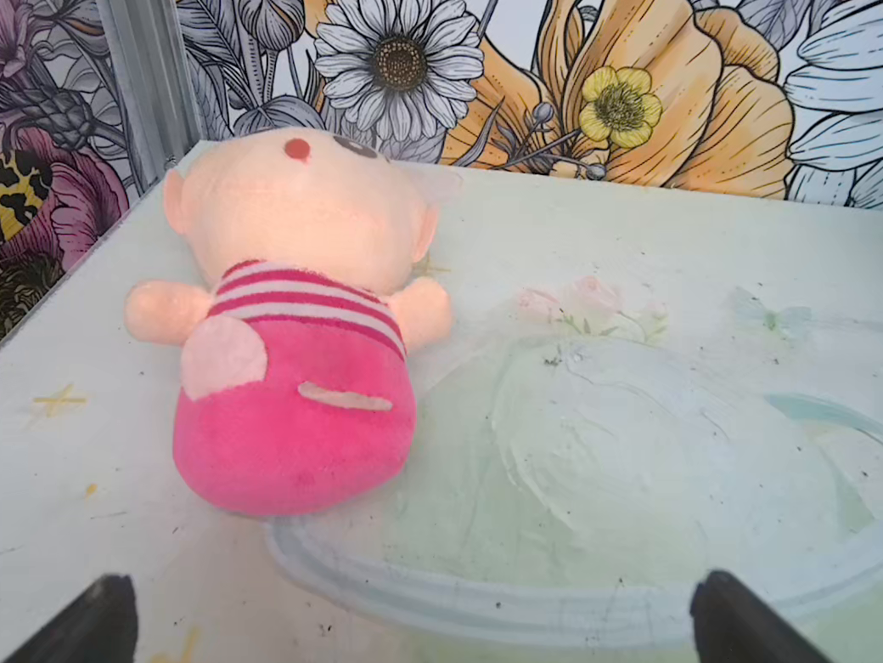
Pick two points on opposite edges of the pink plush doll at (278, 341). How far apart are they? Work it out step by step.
Actual span ≈ 14.8 cm
Edges: (226, 508), (343, 139)
Span in pixels = √((343 − 226)² + (508 − 139)²) = 387 px
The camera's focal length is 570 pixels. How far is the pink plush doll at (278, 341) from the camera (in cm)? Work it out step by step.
Depth = focal length × actual span ÷ span in pixels = 570 × 14.8 ÷ 387 = 21.8 cm
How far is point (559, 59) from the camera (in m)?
0.41
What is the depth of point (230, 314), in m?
0.20
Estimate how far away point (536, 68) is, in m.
0.41
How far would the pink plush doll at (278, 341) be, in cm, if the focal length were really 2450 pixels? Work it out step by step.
Depth = focal length × actual span ÷ span in pixels = 2450 × 14.8 ÷ 387 = 93.7 cm
